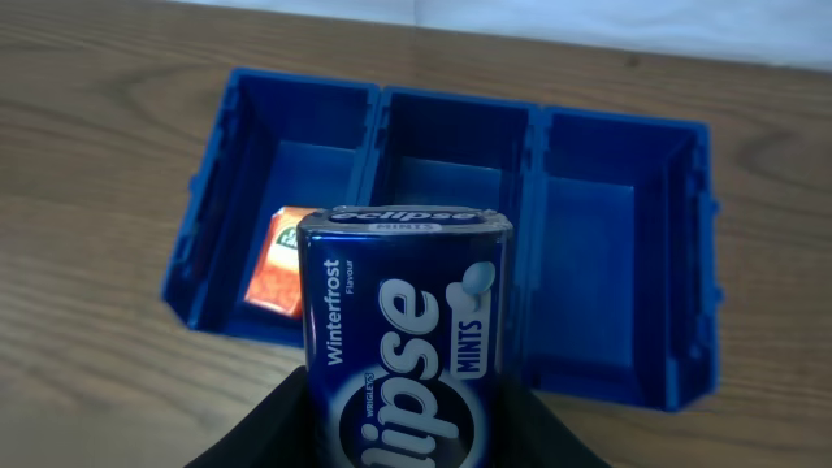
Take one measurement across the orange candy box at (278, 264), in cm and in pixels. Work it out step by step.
Actual span ≈ 6.7 cm
Edge pixels: (272, 310), (287, 207)
Span in the image = √((287 − 272)² + (310 − 207)²) = 104 px
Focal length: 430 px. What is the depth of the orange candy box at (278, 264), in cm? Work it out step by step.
Depth = focal length × actual span ÷ span in the image = 430 × 6.7 ÷ 104 = 27.7 cm
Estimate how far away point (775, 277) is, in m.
0.310
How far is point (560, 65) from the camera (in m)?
0.369
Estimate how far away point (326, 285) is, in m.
0.078
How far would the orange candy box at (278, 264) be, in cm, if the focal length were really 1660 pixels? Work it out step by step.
Depth = focal length × actual span ÷ span in the image = 1660 × 6.7 ÷ 104 = 106.9 cm
